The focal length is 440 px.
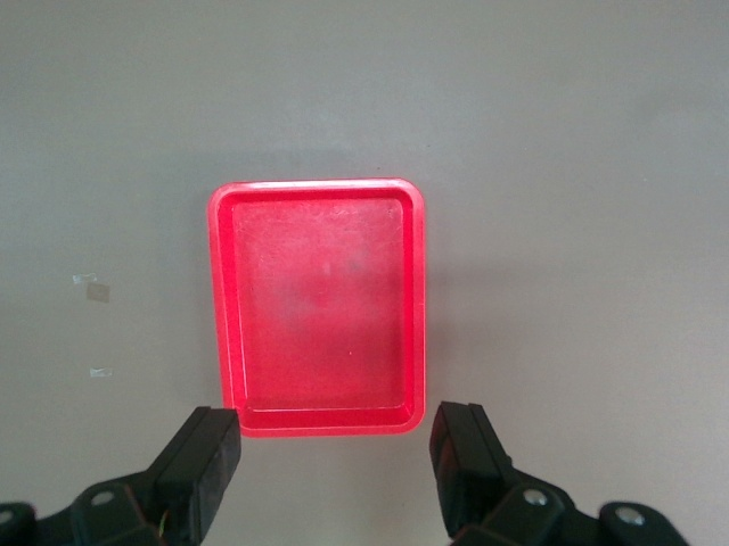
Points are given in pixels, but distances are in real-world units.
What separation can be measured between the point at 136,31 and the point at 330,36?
0.236 m

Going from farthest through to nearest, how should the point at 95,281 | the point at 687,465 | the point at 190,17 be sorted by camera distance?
the point at 687,465 → the point at 95,281 → the point at 190,17

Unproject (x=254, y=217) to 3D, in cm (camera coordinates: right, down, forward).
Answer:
(-14.4, -7.3, 56.3)

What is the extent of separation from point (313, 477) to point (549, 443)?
33.8 cm

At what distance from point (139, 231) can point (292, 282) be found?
20.8cm

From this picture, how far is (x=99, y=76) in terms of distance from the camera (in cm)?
53.7

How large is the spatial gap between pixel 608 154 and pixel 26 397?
0.842 m

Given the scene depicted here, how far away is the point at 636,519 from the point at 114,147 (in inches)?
24.56

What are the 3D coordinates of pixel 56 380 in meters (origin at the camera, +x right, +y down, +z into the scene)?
(-0.428, 0.146, 0.600)

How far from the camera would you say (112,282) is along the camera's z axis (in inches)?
22.79

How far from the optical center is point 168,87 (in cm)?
53.9

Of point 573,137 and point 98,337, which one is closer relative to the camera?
point 573,137

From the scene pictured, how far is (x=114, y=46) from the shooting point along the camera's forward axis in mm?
531

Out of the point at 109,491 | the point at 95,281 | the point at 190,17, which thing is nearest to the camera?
the point at 109,491

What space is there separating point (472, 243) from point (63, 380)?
0.585 meters

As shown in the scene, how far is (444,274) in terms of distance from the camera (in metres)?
0.578

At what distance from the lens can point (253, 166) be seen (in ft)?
1.820

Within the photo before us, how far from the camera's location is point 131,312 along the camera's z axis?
58.5cm

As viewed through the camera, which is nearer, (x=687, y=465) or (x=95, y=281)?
(x=95, y=281)

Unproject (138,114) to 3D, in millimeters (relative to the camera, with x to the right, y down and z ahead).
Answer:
(-285, -200, 544)

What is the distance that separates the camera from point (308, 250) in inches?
22.47

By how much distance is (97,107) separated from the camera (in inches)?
21.36

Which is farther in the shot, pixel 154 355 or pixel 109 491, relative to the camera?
pixel 154 355
